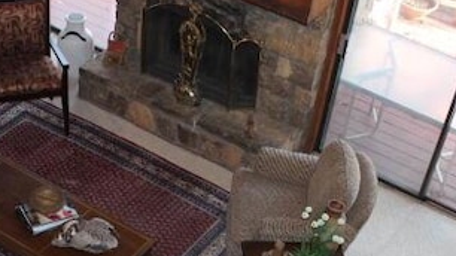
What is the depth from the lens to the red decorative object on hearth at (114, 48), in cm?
735.5
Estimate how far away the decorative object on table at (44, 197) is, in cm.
555.9
